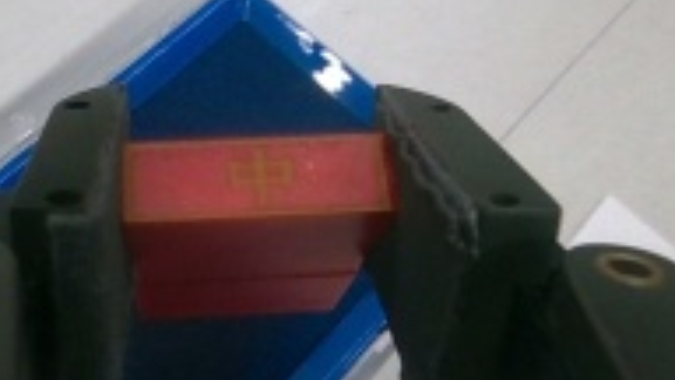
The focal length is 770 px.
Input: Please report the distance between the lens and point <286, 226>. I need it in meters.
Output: approximately 0.101 meters
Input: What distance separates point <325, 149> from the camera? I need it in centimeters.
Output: approximately 10.4 centimeters
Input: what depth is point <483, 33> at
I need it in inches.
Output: approximately 8.8 inches
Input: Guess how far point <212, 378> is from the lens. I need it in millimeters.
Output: approximately 150 millimeters
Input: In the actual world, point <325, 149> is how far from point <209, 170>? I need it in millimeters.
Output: approximately 16 millimeters
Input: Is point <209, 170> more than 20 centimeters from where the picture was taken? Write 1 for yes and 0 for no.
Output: 0
